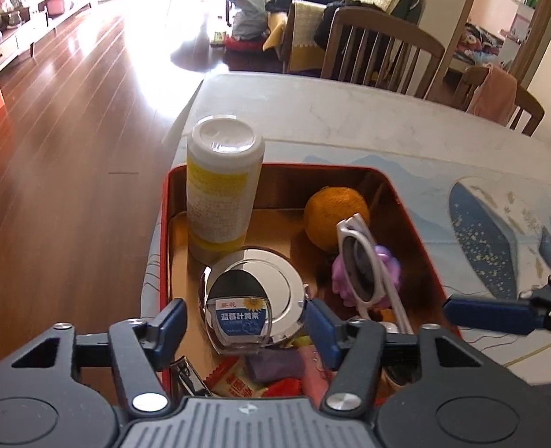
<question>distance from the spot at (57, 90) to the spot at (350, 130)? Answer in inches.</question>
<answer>82.9 inches</answer>
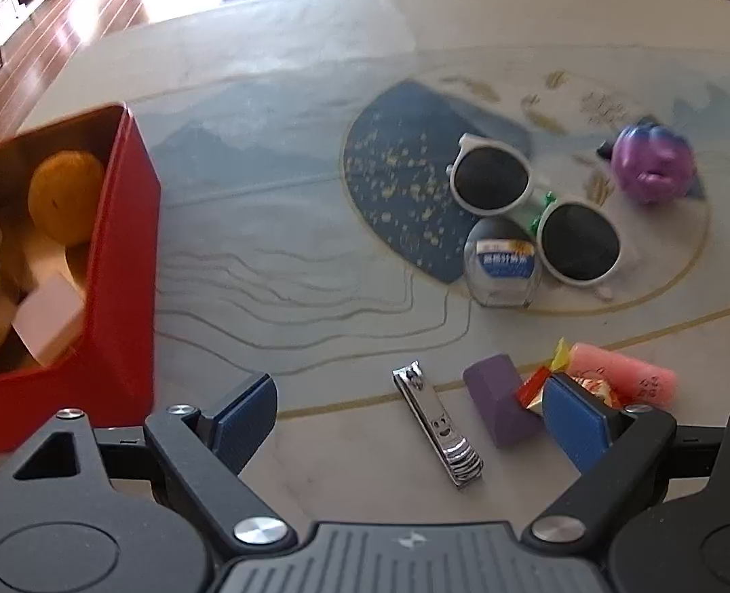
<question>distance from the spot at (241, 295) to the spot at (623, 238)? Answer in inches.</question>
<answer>8.5 inches</answer>
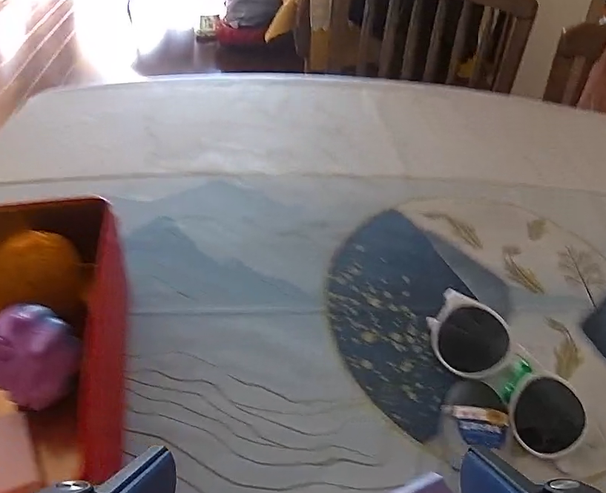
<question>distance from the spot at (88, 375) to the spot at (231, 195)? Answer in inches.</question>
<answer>9.0 inches</answer>
